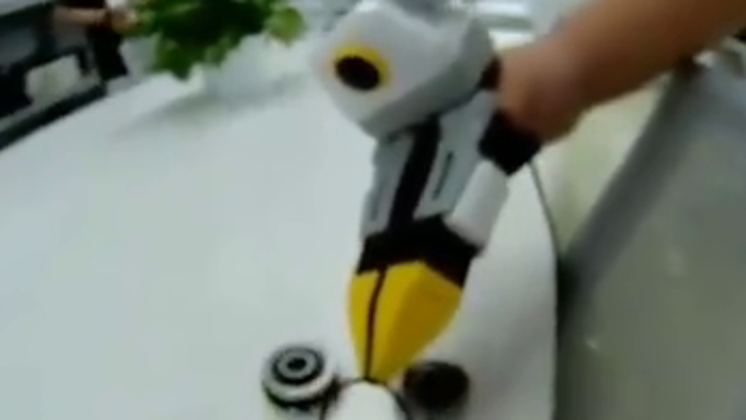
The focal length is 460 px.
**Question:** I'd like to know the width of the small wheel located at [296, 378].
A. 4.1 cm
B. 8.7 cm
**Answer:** A.

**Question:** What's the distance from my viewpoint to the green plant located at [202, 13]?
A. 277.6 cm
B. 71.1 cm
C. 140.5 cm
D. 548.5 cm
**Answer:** B.

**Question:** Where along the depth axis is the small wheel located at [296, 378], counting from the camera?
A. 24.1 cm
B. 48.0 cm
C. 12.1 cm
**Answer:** A.

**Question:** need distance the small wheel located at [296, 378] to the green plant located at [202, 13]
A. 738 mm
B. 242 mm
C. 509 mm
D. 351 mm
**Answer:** A.

